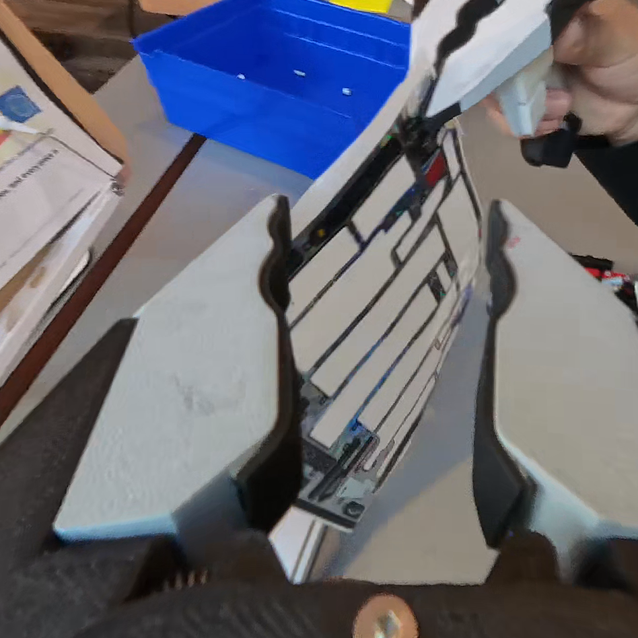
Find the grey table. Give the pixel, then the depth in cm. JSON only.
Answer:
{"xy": [192, 200], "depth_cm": 56.6}

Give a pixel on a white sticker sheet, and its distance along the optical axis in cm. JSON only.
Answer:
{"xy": [374, 340], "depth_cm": 18.9}

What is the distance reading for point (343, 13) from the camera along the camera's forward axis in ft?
2.05

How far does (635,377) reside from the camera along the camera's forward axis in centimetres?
7.7

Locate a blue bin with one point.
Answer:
(276,82)

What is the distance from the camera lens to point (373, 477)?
0.21 meters

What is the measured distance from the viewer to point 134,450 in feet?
0.25

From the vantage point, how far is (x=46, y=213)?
1.367 feet

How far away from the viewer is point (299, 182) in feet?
1.89

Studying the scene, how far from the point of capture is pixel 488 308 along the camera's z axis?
0.45m

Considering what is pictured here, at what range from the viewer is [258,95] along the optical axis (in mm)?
519
